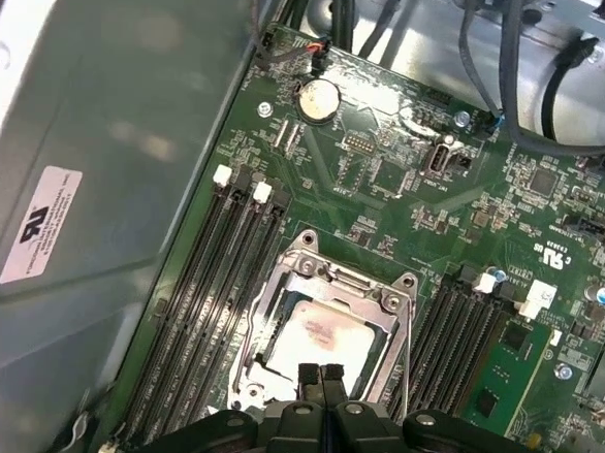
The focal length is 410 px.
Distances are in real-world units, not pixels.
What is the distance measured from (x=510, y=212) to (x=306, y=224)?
0.345 feet

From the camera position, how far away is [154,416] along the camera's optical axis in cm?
20.8

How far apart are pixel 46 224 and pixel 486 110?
0.688 ft

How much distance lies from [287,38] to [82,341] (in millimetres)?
169

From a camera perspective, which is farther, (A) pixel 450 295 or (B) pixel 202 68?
(A) pixel 450 295

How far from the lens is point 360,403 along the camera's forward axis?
120mm

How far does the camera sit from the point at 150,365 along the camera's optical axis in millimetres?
209

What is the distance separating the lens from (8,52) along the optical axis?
0.200 ft

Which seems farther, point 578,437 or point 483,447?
point 578,437

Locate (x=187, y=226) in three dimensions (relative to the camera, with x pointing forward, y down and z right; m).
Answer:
(0.210, 0.000, -0.059)

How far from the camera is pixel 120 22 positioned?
0.095 m

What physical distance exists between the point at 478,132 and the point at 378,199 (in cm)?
6.2

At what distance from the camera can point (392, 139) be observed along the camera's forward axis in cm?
21.0

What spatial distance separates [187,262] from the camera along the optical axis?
8.09 inches

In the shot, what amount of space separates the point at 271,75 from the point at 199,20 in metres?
0.073

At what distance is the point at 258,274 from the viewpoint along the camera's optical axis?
0.684ft

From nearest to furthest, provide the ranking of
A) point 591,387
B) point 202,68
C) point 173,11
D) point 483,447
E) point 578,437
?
1. point 483,447
2. point 173,11
3. point 202,68
4. point 578,437
5. point 591,387

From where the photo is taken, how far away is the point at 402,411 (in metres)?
0.208

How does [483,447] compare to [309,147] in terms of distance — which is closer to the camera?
[483,447]

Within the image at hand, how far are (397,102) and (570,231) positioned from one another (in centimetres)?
11.1

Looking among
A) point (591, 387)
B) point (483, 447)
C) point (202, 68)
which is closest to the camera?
point (483, 447)

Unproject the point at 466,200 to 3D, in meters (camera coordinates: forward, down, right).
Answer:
(0.211, -0.013, 0.084)

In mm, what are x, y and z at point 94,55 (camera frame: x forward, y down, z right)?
(92, -39, -47)
